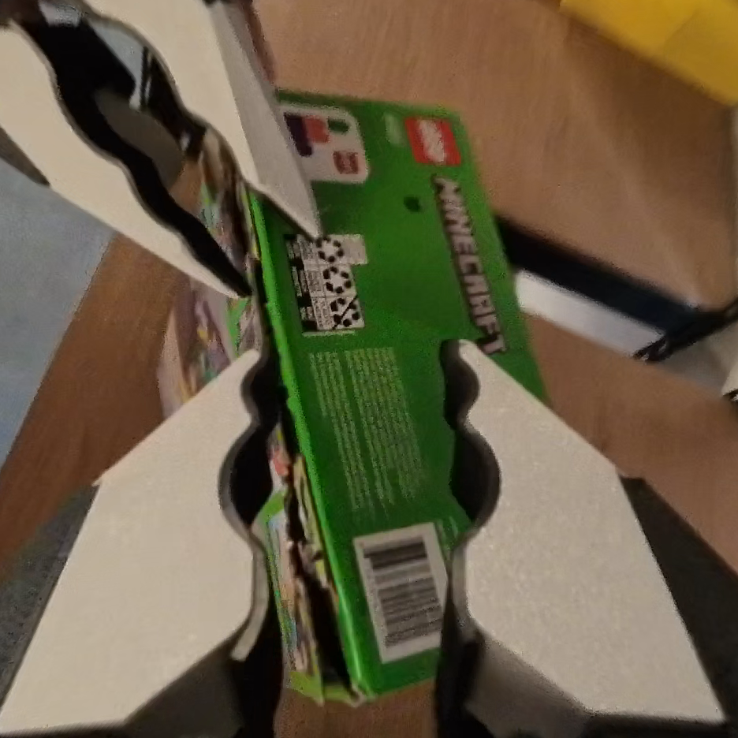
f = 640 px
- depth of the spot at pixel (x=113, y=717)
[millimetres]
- around 61 mm
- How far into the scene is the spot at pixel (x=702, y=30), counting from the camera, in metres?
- around 0.756 m
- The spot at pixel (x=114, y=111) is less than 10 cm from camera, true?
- no
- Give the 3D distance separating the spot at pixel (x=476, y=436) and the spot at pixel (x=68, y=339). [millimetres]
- around 388 mm
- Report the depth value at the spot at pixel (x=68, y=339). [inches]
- around 16.7 in
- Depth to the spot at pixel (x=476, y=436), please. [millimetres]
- around 102 mm
